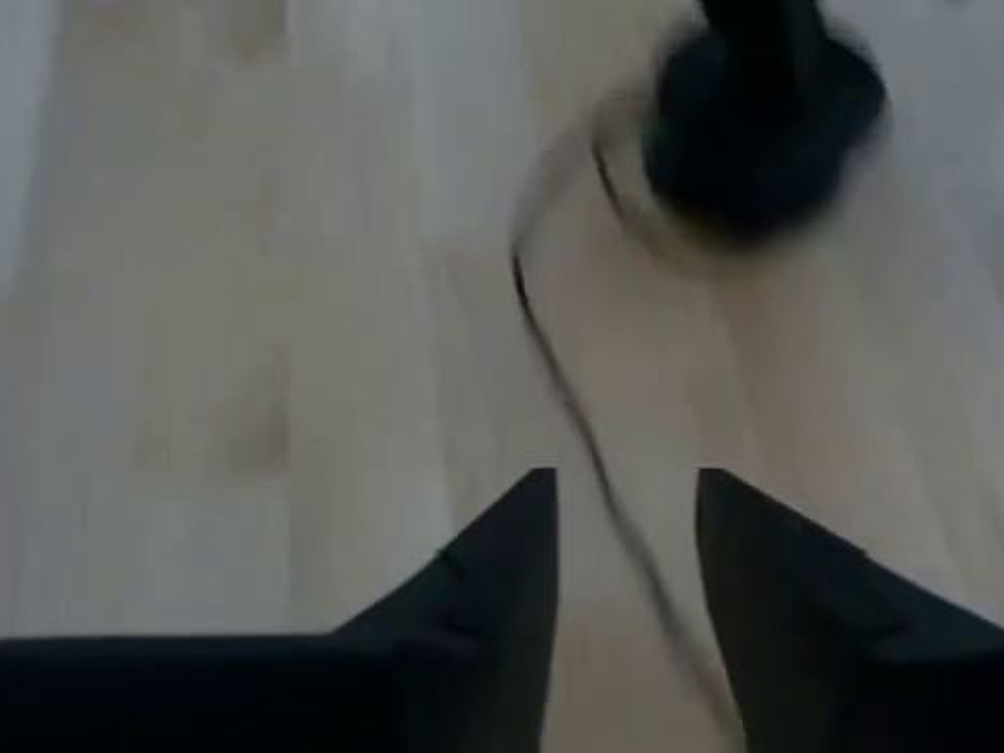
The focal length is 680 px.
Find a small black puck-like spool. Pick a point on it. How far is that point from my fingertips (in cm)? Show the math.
Where the fingertips would meet: pixel (631, 494), depth ≈ 10.9 cm
Small black puck-like spool: pixel (770, 90), depth ≈ 20.3 cm
Forward = object depth - fingertip depth = 20.3 - 10.9 = 9.4 cm
Right of the fingertips ≈ 5.1 cm
Down from the fingertips ≈ -10.5 cm
Total distance = √(forward² + right² + down²) = √(9.4² + 5.1² + (-10.5)²) = 15.0 cm
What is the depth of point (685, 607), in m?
0.173
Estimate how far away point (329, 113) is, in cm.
23.0
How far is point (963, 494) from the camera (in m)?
0.184
